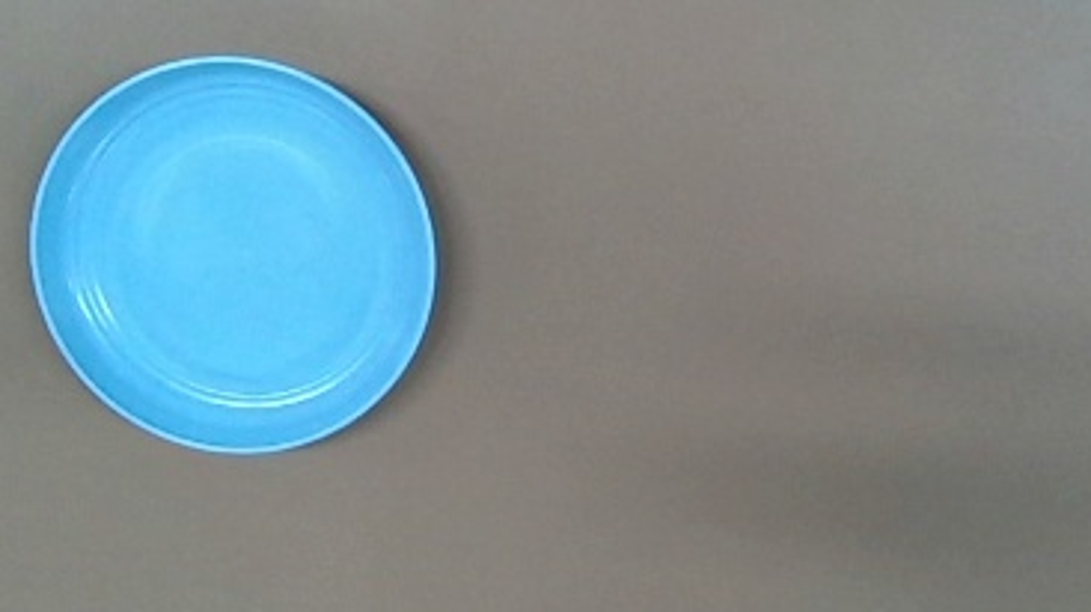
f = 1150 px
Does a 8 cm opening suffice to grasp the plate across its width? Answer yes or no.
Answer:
No
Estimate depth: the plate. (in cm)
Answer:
57.4 cm
